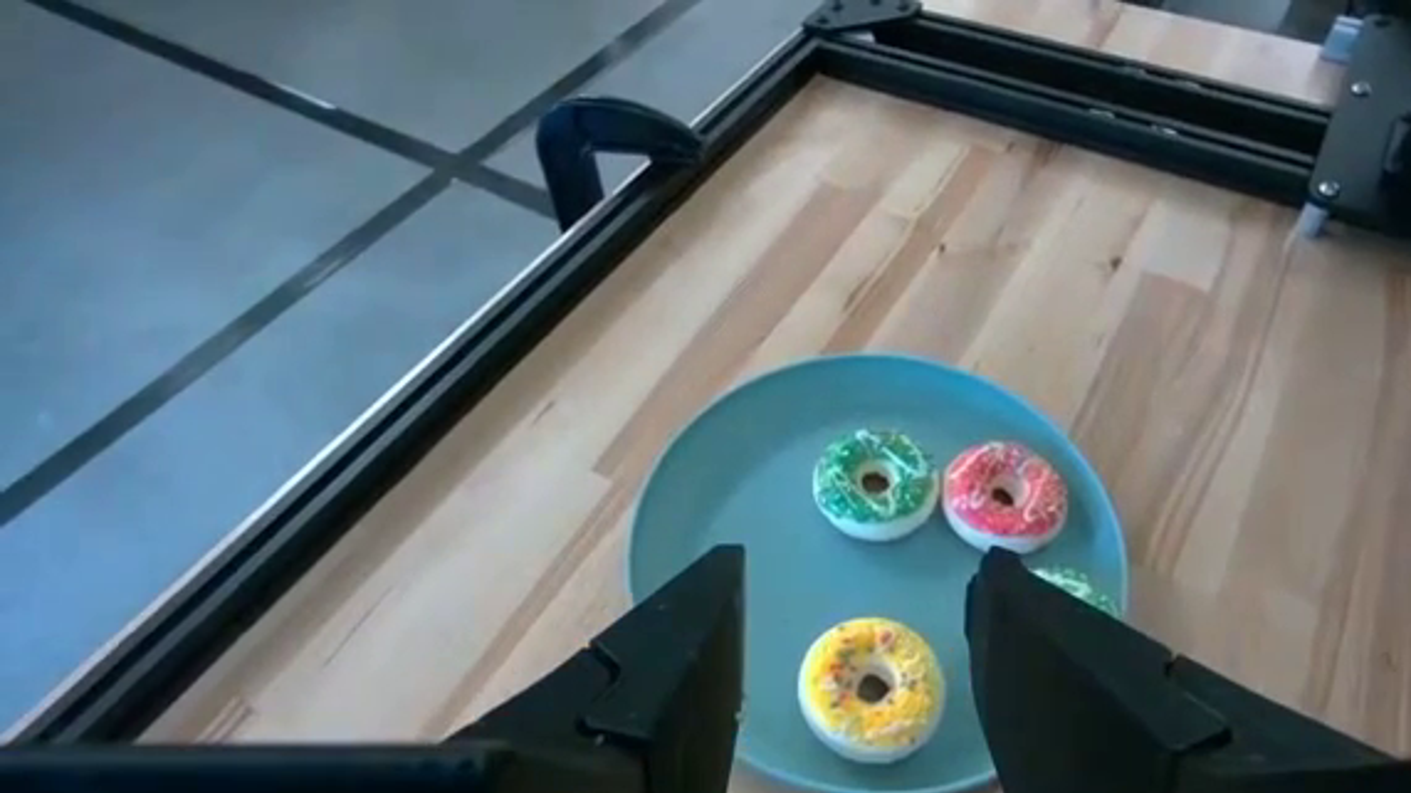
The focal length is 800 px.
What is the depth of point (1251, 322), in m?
0.396
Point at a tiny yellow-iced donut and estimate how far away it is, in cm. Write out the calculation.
Position in the image: (871, 680)
Edge pixels: (871, 618), (871, 762)
Span in the image = 762 − 618 = 144 px
True span ≈ 4.8 cm
Depth = focal length × true span ÷ span in the image = 800 × 4.8 ÷ 144 = 26.7 cm
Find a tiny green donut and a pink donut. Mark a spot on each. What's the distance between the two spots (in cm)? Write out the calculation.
Tiny green donut: at (876, 510), depth ≈ 31.6 cm
Pink donut: at (1002, 480), depth ≈ 32.8 cm
Offset in the image plane ≈ 5.4 cm
Depth offset = 32.8 − 31.6 = 1.2 cm
Total distance = √(offset in the image plane² + depth offset²) = √(5.4² + 1.2²) = 5.5 cm
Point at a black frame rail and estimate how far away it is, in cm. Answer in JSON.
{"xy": [1212, 132], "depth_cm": 46.5}
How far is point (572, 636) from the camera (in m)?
0.307
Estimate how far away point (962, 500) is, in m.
0.317
